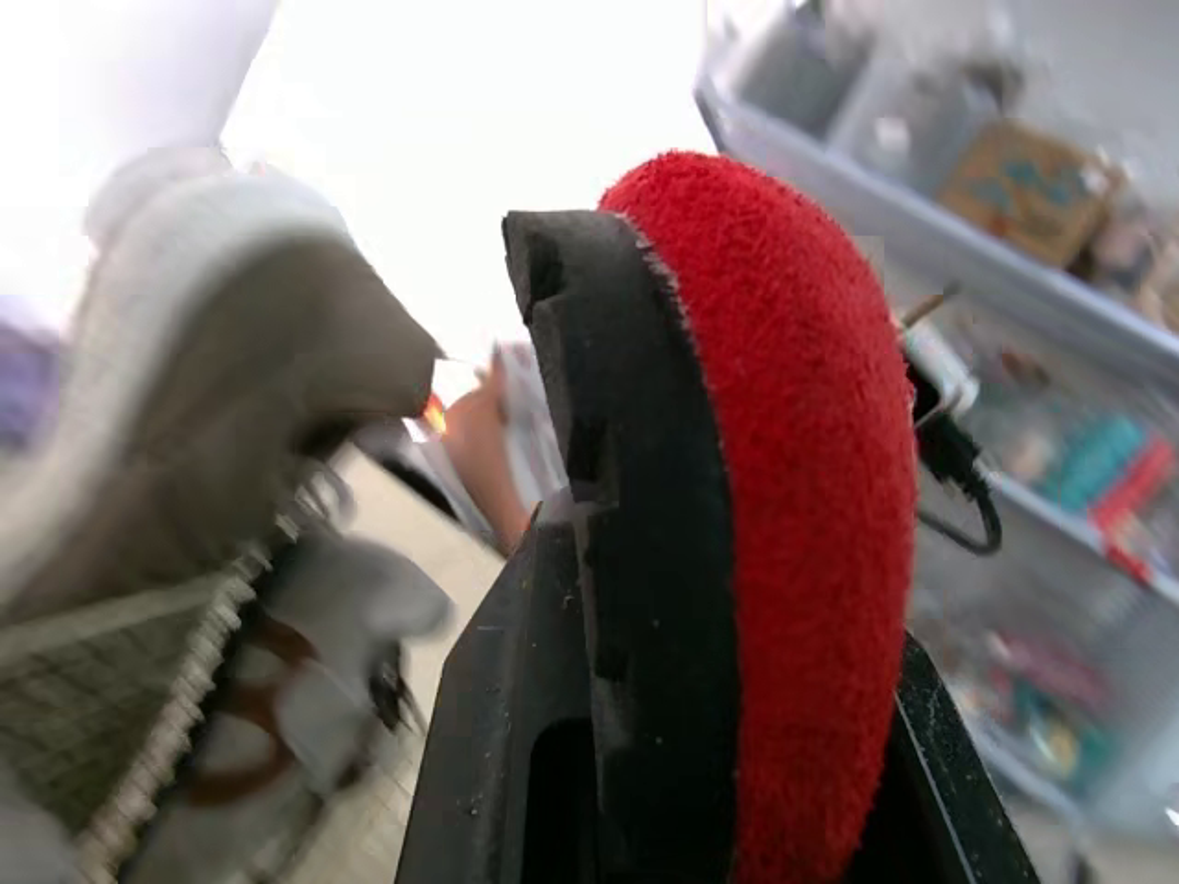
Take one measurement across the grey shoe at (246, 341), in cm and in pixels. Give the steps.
Real size: about 13.4 cm
Edge pixels: (165, 585), (299, 187)
Size in the image = sqrt((299 - 165)^2 + (585 - 187)^2) = 420 px
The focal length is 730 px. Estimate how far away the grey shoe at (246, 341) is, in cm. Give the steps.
Depth = focal length * real size / size in the image = 730 * 13.4 / 420 = 23.3 cm
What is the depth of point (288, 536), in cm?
25.0
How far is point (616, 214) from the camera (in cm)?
6.9
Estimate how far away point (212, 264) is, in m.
0.215
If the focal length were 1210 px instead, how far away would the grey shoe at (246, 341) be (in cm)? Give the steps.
Depth = focal length * real size / size in the image = 1210 * 13.4 / 420 = 38.6 cm
